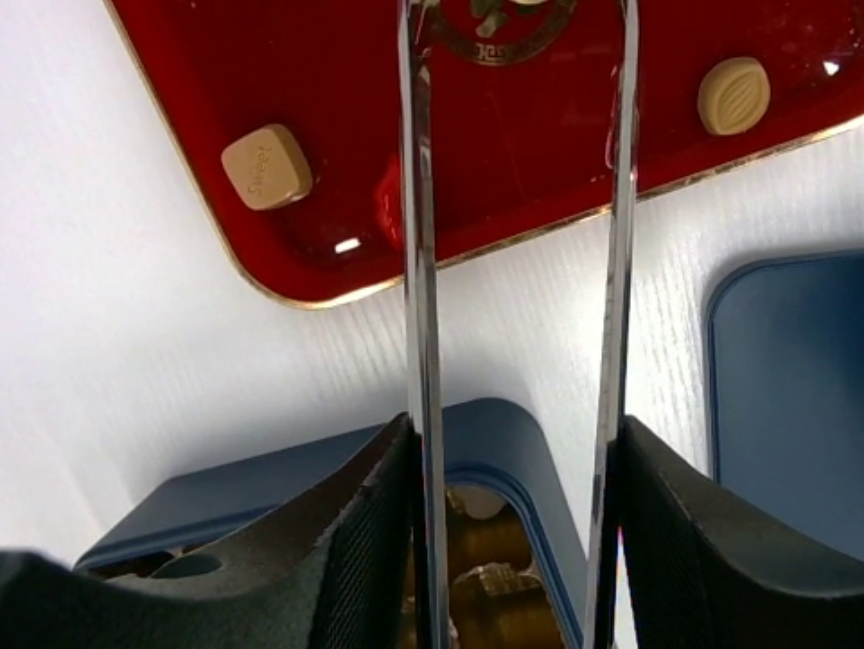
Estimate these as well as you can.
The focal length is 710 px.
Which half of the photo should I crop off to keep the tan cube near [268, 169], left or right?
right
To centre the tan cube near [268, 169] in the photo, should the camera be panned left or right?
left
